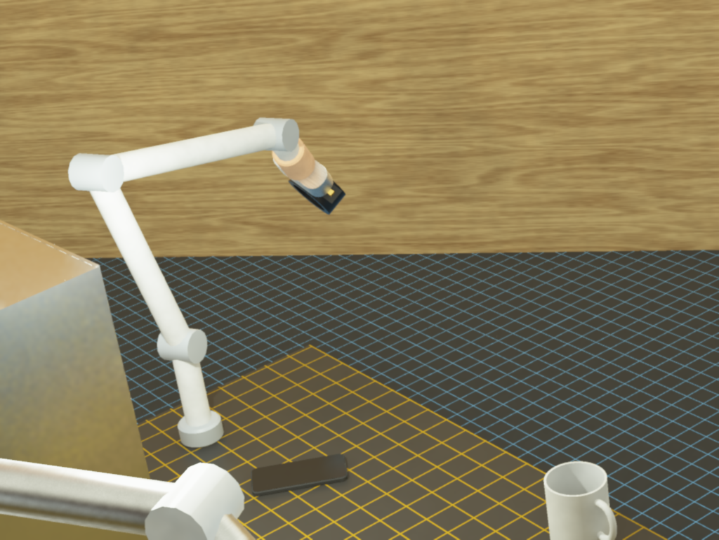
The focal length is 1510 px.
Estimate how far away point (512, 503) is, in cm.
226.1
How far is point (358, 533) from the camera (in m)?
2.249
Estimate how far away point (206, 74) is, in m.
4.694
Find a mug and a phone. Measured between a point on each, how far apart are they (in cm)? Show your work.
Mug: at (578, 503), depth ~ 209.1 cm
Phone: at (298, 474), depth ~ 240.4 cm
Difference across the image ~ 40.0 cm
Depth difference = 240.4 - 209.1 = 31.3 cm
Total distance = sqrt(difference across the image**2 + depth difference**2) = sqrt(40.0**2 + 31.3**2) = 50.8 cm
